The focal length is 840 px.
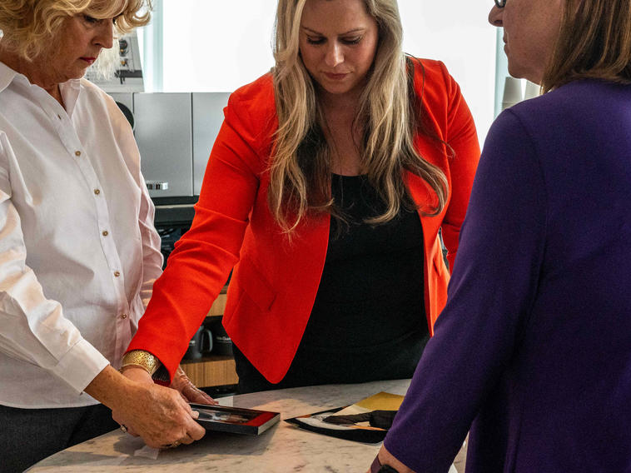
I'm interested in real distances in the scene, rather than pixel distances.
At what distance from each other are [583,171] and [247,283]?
0.99 m

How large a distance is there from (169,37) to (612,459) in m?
5.41

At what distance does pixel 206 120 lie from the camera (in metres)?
4.34

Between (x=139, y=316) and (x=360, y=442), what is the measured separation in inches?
20.4

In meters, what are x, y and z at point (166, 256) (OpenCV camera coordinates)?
(-0.65, 0.09, 3.67)

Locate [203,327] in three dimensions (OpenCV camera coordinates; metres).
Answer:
(-0.53, 0.43, 4.03)

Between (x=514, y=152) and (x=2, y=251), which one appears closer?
(x=514, y=152)

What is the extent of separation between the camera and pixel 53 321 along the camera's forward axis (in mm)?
1355

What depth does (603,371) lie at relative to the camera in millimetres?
927

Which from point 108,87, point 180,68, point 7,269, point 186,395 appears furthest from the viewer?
point 180,68

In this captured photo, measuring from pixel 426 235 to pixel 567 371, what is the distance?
0.82m

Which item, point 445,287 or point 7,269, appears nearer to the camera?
point 7,269

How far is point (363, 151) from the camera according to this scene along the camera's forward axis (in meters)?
1.78

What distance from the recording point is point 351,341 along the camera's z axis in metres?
1.78

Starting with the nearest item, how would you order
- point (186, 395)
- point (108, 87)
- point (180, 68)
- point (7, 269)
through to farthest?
1. point (7, 269)
2. point (186, 395)
3. point (108, 87)
4. point (180, 68)

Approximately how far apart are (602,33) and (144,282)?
3.48 ft

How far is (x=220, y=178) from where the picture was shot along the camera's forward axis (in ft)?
5.79

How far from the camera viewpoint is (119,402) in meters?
1.38

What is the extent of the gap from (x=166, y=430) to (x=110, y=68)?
2.68 feet

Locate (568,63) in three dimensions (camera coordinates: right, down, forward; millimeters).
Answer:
(301, -205, 1001)

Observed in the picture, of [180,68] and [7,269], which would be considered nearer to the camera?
[7,269]

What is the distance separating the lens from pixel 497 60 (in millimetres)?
6537

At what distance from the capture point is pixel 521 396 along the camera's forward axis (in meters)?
0.99
